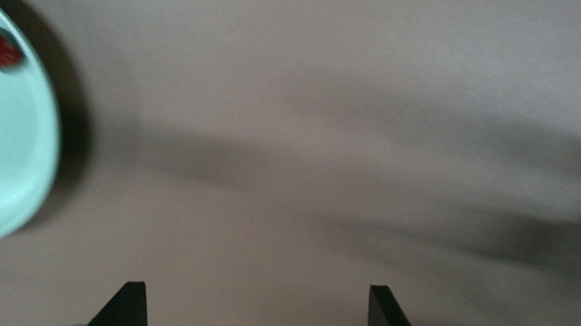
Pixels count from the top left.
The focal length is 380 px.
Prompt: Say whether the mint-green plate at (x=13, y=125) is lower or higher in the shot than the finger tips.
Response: higher

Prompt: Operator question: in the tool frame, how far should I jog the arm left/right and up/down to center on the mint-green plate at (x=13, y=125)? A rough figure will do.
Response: left 7 in / up 3 in

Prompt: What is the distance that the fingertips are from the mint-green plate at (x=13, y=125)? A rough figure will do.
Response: roughly 9 in

